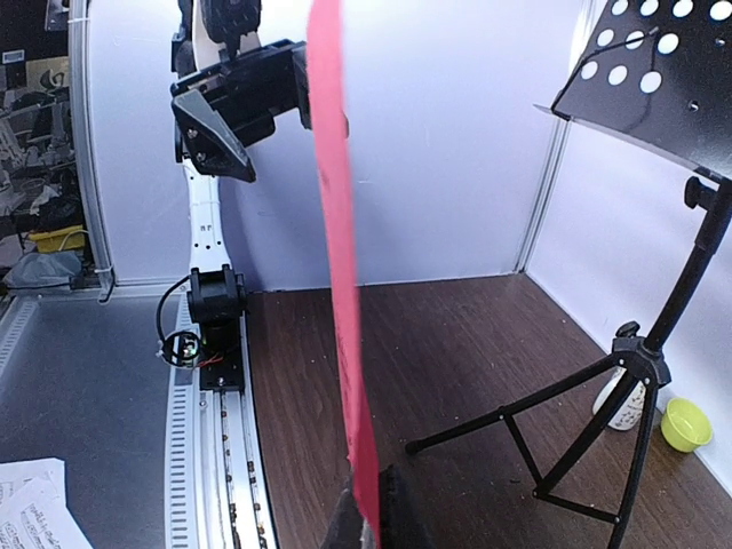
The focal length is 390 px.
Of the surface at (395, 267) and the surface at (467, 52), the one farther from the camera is the surface at (395, 267).
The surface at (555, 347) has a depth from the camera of 28.6 in.
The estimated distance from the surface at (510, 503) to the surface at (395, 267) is 23.2 in.
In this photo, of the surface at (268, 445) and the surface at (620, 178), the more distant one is the surface at (620, 178).
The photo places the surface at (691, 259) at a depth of 9.6 in.
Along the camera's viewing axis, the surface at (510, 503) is 16.8 in out.
